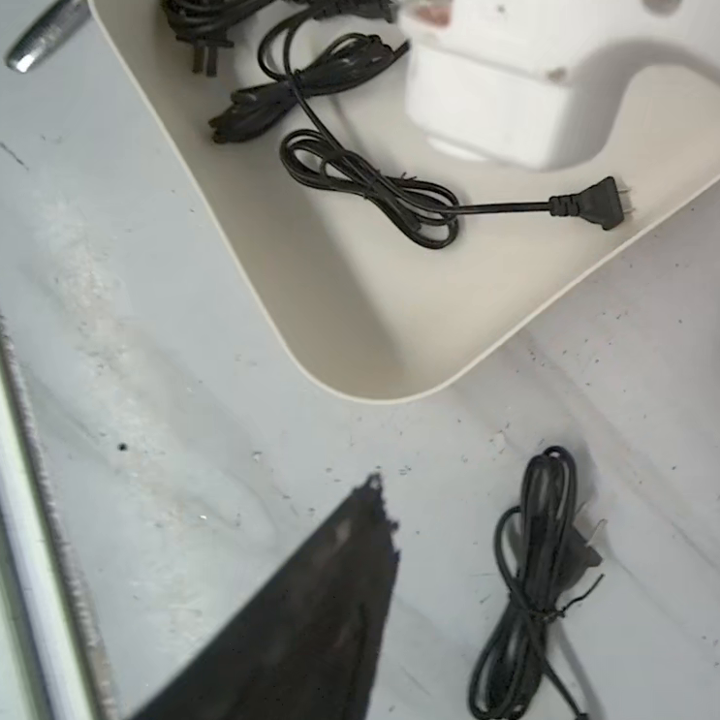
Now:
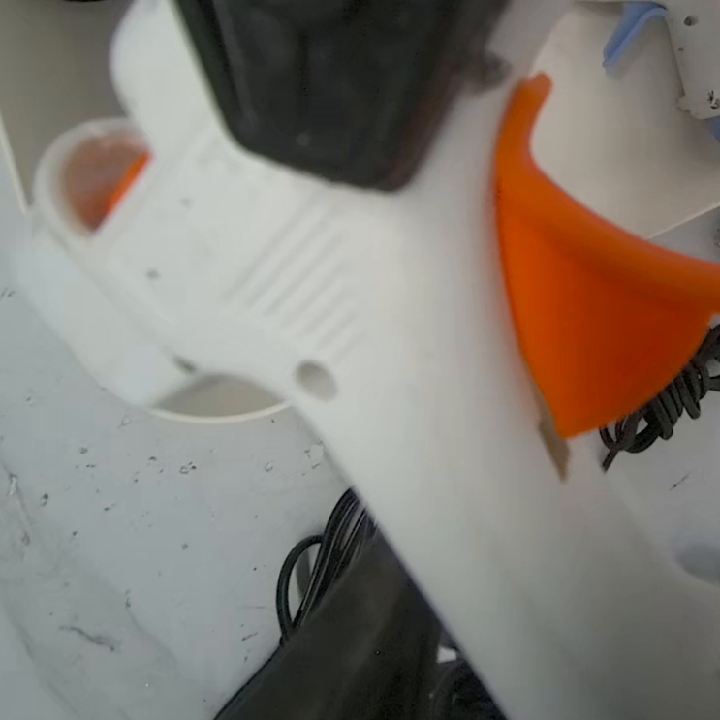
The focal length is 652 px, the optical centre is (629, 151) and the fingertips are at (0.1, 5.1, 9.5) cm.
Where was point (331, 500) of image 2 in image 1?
[519, 476]
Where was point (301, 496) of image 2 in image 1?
[496, 478]
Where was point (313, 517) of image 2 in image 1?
[509, 493]
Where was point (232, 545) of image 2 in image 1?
[452, 526]
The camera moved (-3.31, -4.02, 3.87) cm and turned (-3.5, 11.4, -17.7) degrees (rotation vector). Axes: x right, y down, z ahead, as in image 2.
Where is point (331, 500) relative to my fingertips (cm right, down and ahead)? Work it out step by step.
In image 1: (519, 476)
Lens distortion: small
Without the rotation = (519, 476) rotated by (3.5, -11.4, 17.7) degrees = (292, 378)
Disparity in y = 378 − 500 = -122 px
Pixels from centre = 378 − 151 = 227 px
Depth = (focal length × move down − pixels from centre × move ahead) / disparity = (652 × (-4.02) − 227 × 3.87) / (-122) = (-2621.04 − 878.49) / (-122) = -3499.53 / (-122) = 28.7 cm
Right of the camera ≈ -13.1 cm
Down from the camera ≈ 14.4 cm
Offset = (right, down, depth) − fingertips = (-13.1, 14.4, 28.7) − (0.1, 5.1, 9.5) = (-13.2, 9.3, 19.2) cm
Would the fingertips close on that exact spot? no
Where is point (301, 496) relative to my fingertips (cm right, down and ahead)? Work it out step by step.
In image 1: (496, 478)
Lens distortion: small
Without the rotation = (496, 478) rotated by (3.5, -11.4, 17.7) degrees = (266, 375)
Disparity in y = 375 − 496 = -121 px
Pixels from centre = 375 − 151 = 224 px
Depth = (focal length × move down − pixels from centre × move ahead) / disparity = (652 × (-4.02) − 224 × 3.87) / (-121) = (-2621.04 − 866.88) / (-121) = -3487.92 / (-121) = 28.8 cm
Right of the camera ≈ -14.5 cm
Down from the camera ≈ 14.2 cm
Offset = (right, down, depth) − fingertips = (-14.5, 14.2, 28.8) − (0.1, 5.1, 9.5) = (-14.6, 9.1, 19.3) cm
Would the fingertips close on that exact spot? no
